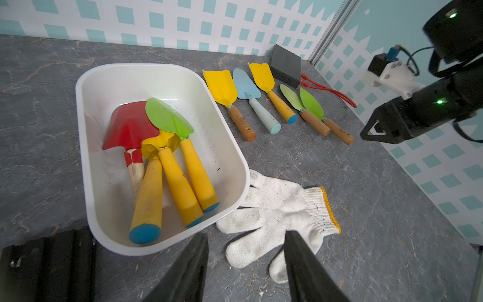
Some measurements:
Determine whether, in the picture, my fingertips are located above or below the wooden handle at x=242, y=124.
below
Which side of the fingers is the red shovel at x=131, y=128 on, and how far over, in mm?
left by 155 mm
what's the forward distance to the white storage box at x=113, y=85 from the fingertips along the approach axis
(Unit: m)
~0.195 m
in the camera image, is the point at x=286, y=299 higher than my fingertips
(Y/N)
N
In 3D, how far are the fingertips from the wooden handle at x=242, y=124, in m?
~0.243 m
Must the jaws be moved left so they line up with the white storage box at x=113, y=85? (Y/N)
Y
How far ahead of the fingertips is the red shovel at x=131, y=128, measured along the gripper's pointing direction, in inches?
~6.1 in
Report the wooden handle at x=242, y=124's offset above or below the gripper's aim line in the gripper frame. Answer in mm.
down by 22 mm
